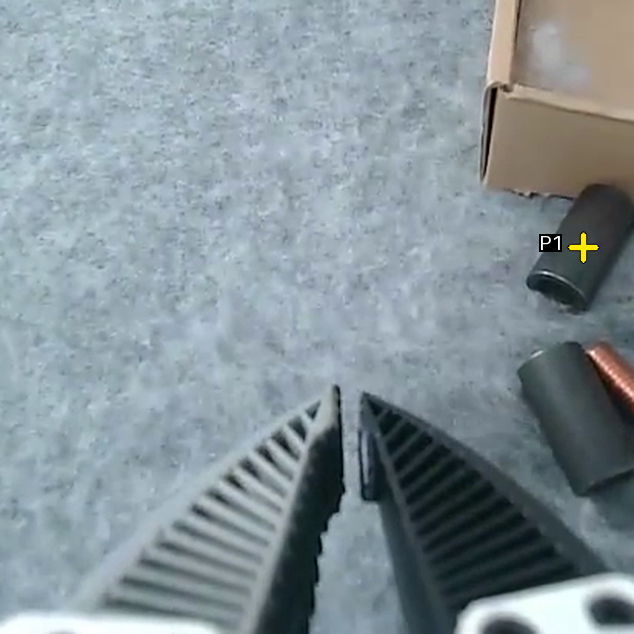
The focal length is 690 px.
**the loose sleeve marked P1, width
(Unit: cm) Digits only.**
1.7

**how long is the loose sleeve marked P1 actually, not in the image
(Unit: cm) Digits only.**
3.5

